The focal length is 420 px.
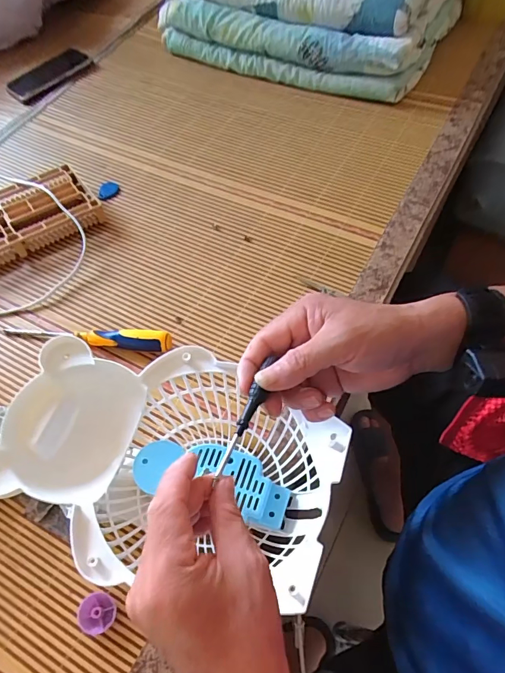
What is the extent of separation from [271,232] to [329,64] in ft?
1.143

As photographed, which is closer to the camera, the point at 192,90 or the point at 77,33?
the point at 192,90

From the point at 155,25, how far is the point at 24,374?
2.689ft

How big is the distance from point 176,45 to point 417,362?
86.0 centimetres

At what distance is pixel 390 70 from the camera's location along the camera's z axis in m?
0.776

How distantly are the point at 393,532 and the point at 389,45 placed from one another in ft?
2.808

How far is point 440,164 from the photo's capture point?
704 mm

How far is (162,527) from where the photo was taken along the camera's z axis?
0.226 metres

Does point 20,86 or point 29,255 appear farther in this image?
point 20,86

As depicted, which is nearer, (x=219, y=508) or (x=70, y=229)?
(x=219, y=508)

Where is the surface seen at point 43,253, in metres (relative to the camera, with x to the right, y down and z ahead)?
(-0.309, -0.114, 0.641)

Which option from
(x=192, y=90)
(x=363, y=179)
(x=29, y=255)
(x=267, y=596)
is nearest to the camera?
(x=267, y=596)

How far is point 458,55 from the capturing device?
89.9cm

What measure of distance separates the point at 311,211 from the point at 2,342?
18.69 inches

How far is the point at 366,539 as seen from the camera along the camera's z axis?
0.820m

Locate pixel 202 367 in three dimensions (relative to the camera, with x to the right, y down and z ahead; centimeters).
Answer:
(-5.1, 3.6, 42.6)

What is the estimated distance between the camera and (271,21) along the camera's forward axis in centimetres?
82.6

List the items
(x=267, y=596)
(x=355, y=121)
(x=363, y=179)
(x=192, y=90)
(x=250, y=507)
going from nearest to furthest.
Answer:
(x=267, y=596), (x=250, y=507), (x=363, y=179), (x=355, y=121), (x=192, y=90)

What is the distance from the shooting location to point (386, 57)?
2.495 ft

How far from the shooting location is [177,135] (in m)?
0.785

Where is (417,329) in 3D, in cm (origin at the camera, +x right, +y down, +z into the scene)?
(12.3, -0.2, 32.4)

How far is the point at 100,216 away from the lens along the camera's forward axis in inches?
26.80

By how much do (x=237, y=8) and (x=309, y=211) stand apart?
0.450 metres
